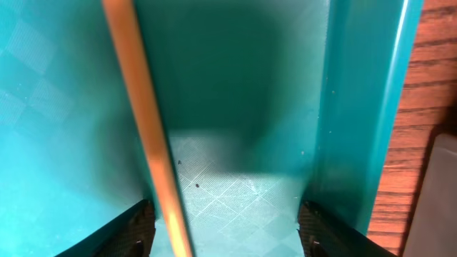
side-to-side offset of the thin wooden chopstick from fingertips
In millimeters, please. No need to be exact. Write numbers in words.
Left thirty-three millimetres.

Please estimate how far the thin wooden chopstick lies ahead of the gripper tips along its pointing axis. In millimeters, please. No need to be exact. Write numbers in words.
Seven millimetres.

Up or down from the gripper's aim in the wrist cam: how far to the thin wooden chopstick (millimeters)? No need to be exact. Write numbers in words.
Up seventy-four millimetres.

